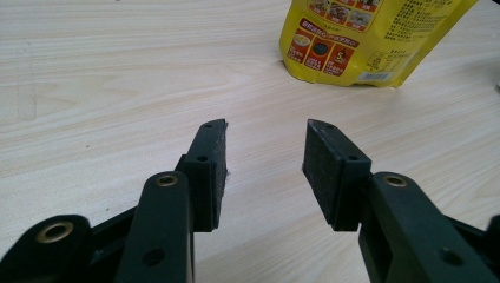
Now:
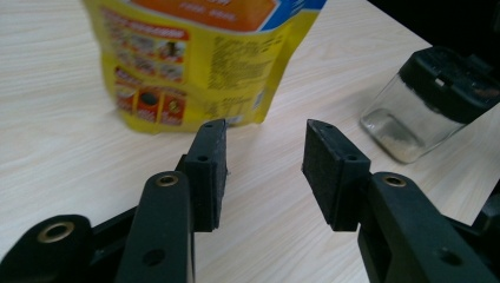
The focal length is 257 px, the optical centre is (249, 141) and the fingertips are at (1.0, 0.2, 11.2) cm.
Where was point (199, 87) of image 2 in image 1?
[377, 36]
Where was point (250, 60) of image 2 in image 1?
[433, 12]
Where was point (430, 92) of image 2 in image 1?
out of view
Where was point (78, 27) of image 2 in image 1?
out of view
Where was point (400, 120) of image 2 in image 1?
out of view
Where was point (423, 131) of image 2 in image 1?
out of view
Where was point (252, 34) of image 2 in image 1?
out of view
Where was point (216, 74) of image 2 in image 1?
[396, 25]
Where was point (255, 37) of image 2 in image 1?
out of view
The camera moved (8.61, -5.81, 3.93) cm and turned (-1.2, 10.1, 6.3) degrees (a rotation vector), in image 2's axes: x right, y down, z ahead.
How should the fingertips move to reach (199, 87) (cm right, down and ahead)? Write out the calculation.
Match in image 1: (377, 36)
Lens distortion: small
Corrected for the turn = (377, 36) rotated by (1.2, -10.1, -6.3) degrees = (314, 26)
Disparity in x = 314 - 199 = 115 px
Pixels from centre = 314 - 249 = 65 px
Depth = (focal length * move right - pixels from centre * move ahead) / disparity = (257 * 8.61 - 65 * 3.93) / 115 = (2212.77 - 255.45) / 115 = 1957.32 / 115 = 17.0 cm
Right of the camera = (x - centre x) * depth / focal length = (199 - 249) * 17.0 / 257 = -3.3 cm
Down from the camera = (y - centre y) * depth / focal length = (87 - 141) * 17.0 / 257 = -3.6 cm
Offset = (right, down, depth) - fingertips = (-3.3, -3.6, 17.0) - (1.0, 0.2, 11.2) = (-4.3, -3.8, 5.8) cm
Would closing now pinch that exact spot? no
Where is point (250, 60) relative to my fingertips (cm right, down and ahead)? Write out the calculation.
Match in image 1: (433, 12)
Lens distortion: small
Corrected for the turn = (433, 12) rotated by (1.2, -10.1, -6.3) degrees = (360, 2)
Disparity in x = 360 - 250 = 110 px
Pixels from centre = 360 - 249 = 111 px
Depth = (focal length * move right - pixels from centre * move ahead) / disparity = (257 * 8.61 - 111 * 3.93) / 110 = (2212.77 - 436.23) / 110 = 1776.54 / 110 = 16.2 cm
Right of the camera = (x - centre x) * depth / focal length = (250 - 249) * 16.2 / 257 = 0.1 cm
Down from the camera = (y - centre y) * depth / focal length = (60 - 141) * 16.2 / 257 = -5.1 cm
Offset = (right, down, depth) - fingertips = (0.1, -5.1, 16.2) - (1.0, 0.2, 11.2) = (-0.9, -5.3, 5.0) cm
Would closing now pinch that exact spot? no
